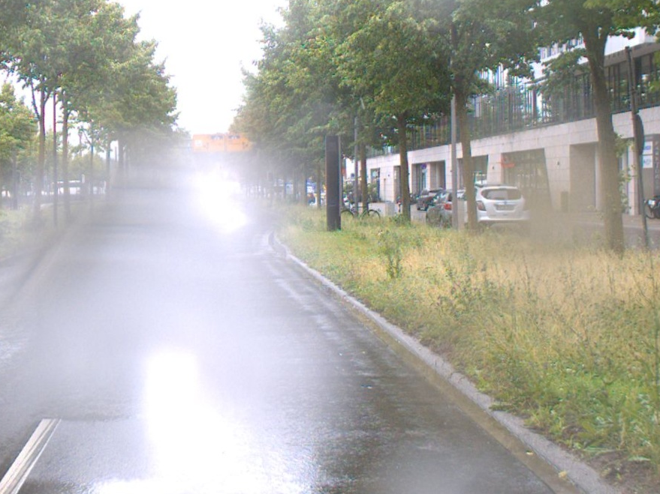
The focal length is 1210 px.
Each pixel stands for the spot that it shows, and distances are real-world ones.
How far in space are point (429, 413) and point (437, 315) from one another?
3.71m

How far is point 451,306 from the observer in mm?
11809

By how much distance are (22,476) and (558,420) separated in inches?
134

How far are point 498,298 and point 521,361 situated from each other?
8.84 ft

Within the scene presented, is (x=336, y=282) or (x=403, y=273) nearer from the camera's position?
(x=403, y=273)

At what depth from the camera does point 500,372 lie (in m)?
9.31

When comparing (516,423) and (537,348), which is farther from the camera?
(537,348)

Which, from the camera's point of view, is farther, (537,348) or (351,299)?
(351,299)

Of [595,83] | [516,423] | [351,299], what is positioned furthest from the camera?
[595,83]

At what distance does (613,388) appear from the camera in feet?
23.5

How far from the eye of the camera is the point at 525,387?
8.76 m

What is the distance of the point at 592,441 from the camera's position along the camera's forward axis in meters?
7.32

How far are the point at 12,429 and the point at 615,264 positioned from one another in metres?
10.2

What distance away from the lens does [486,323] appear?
10.7 m

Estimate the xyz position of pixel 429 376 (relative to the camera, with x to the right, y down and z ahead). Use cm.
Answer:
(101, 126, 1262)

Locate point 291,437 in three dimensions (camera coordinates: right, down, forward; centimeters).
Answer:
(-24, 111, 748)

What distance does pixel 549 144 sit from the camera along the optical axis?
69.5m

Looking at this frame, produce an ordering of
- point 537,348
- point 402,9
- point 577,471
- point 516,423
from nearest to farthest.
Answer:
point 577,471 < point 516,423 < point 537,348 < point 402,9

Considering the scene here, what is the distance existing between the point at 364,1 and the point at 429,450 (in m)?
20.4

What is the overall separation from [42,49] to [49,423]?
29.6 meters

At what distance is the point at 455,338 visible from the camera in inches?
451

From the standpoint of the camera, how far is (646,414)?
22.7 ft

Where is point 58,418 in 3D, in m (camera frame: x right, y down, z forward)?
(-1.75, 1.06, 7.77)
